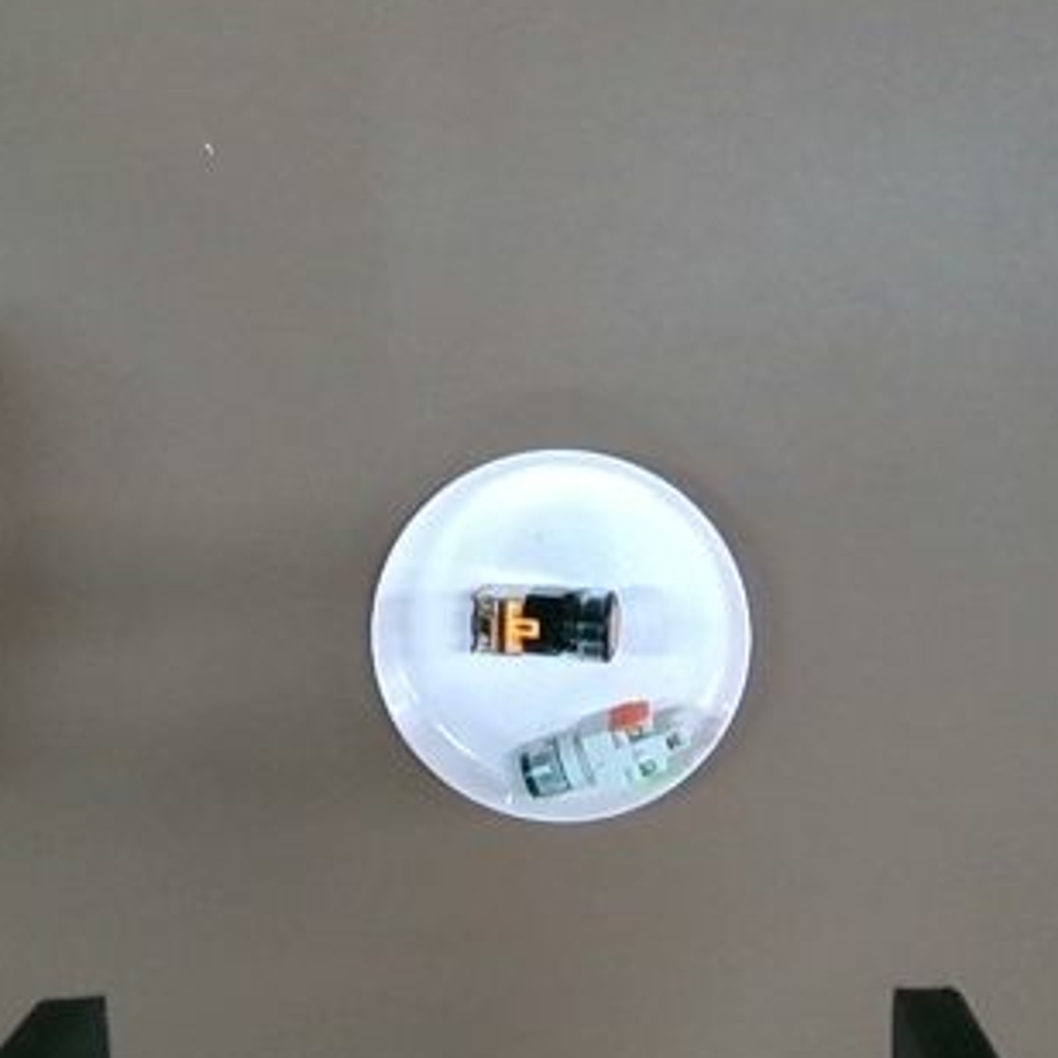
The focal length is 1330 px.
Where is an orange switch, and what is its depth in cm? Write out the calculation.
Pixel: (541, 620)
Edges: (471, 618), (612, 627)
Span in pixels = sqrt((612 - 471)^2 + (627 - 618)^2) = 141 px
Physical span ≈ 6.7 cm
Depth = focal length * physical span / span in pixels = 1330 * 6.7 / 141 = 63.2 cm
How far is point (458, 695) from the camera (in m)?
0.668
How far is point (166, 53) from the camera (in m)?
0.636
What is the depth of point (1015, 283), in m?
0.633
